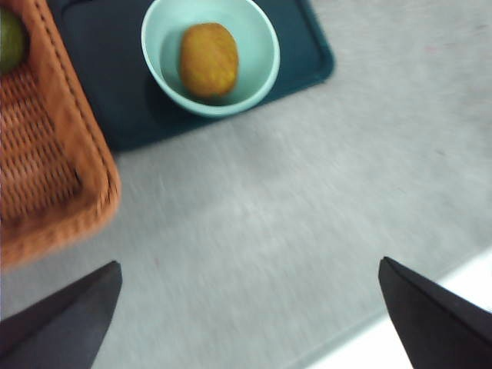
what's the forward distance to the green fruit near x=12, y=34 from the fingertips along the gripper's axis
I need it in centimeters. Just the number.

19.3

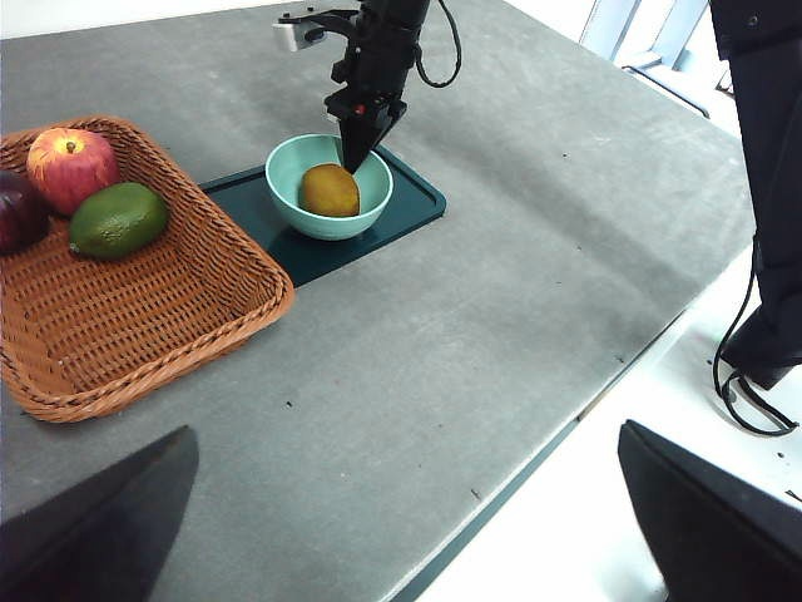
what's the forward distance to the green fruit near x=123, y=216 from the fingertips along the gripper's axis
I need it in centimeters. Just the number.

35.3

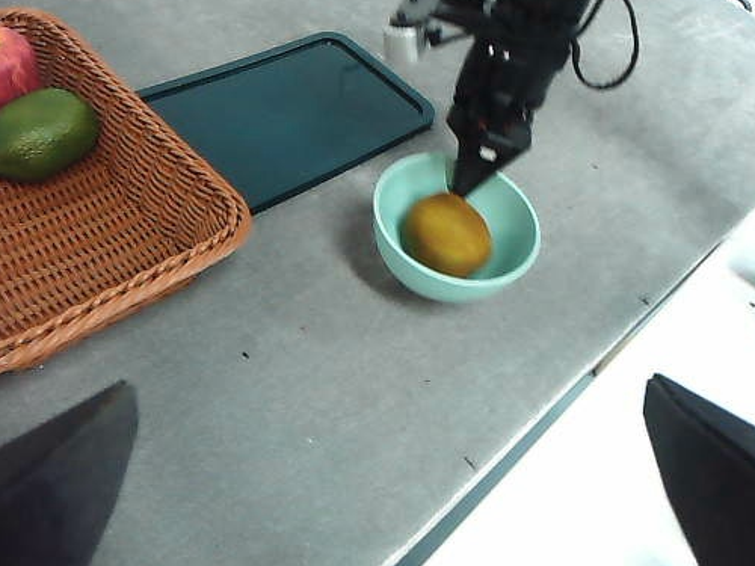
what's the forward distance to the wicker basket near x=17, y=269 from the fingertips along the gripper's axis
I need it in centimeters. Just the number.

29.9

